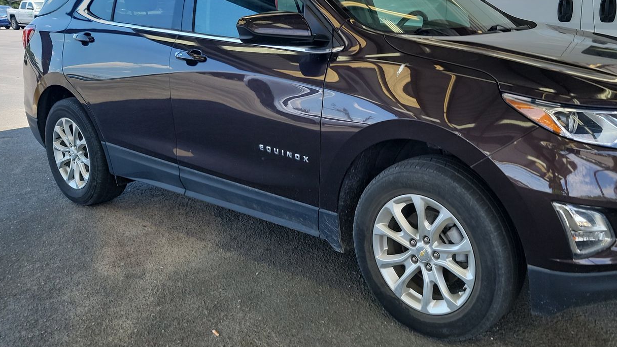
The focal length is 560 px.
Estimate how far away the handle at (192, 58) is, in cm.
281.4
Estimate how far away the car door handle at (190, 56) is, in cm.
281.4
